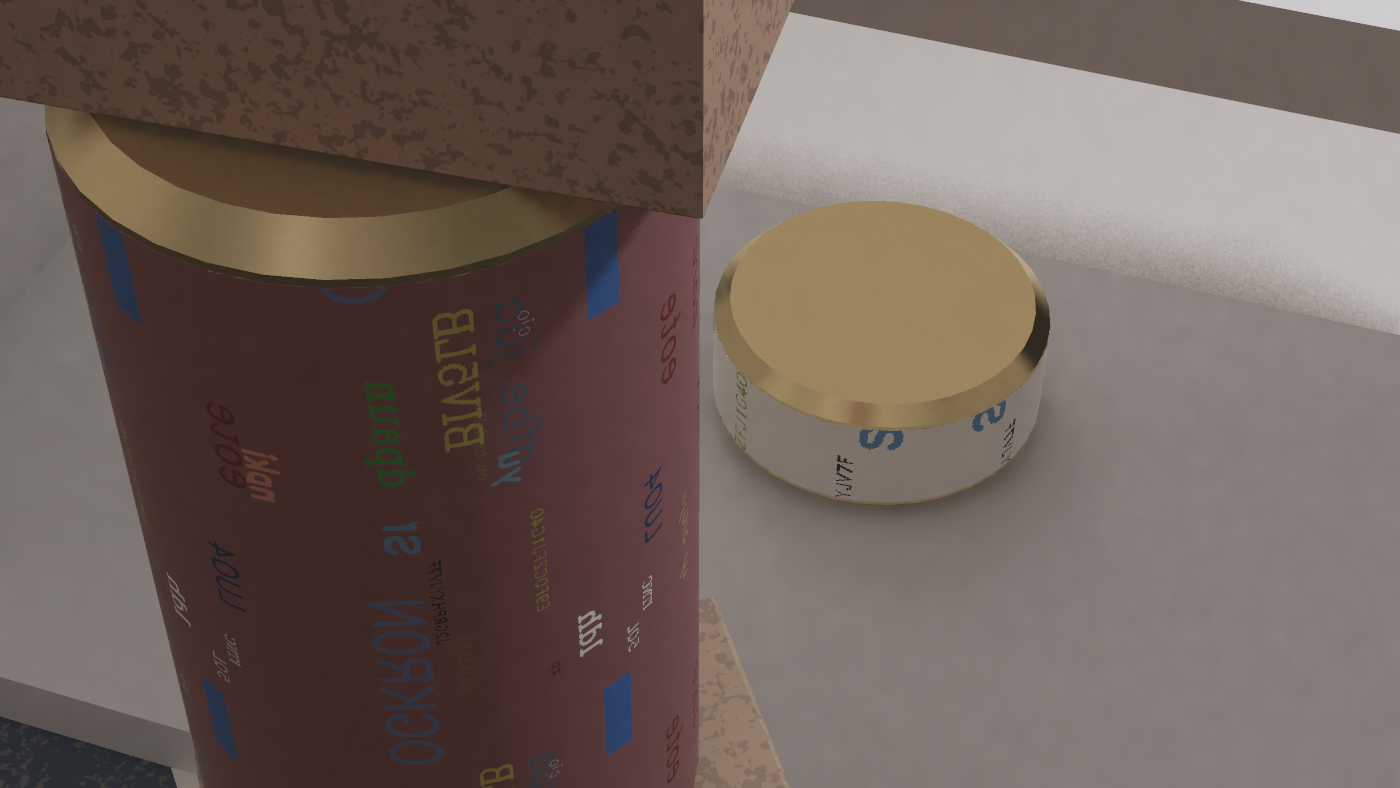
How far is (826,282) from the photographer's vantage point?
0.596m

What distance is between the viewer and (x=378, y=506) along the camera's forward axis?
23.6 cm

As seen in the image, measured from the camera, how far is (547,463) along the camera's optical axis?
23.9cm

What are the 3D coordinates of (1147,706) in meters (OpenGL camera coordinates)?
(0.103, -0.072, -0.542)

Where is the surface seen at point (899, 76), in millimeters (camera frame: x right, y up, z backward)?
(63, 101, -745)

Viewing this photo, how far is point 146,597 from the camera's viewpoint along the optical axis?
56.6 centimetres

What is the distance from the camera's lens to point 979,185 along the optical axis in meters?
0.705

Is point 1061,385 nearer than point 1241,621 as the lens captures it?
No

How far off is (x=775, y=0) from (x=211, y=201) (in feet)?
0.189

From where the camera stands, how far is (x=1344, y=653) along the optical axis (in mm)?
554

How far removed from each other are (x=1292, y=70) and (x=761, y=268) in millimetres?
284

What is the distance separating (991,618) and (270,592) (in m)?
0.335

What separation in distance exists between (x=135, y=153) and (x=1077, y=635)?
37.4 cm

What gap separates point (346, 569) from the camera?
0.243 meters

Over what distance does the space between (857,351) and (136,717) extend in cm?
19.2

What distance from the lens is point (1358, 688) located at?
546 millimetres

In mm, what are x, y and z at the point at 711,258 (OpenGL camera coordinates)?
(3, 38, -656)

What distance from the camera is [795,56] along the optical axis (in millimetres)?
752

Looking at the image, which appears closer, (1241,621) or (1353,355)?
(1241,621)

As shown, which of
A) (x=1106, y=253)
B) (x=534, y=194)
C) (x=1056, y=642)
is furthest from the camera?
(x=1106, y=253)

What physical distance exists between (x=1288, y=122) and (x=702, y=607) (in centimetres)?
44.2

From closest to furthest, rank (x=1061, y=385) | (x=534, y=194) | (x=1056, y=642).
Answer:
(x=534, y=194)
(x=1056, y=642)
(x=1061, y=385)
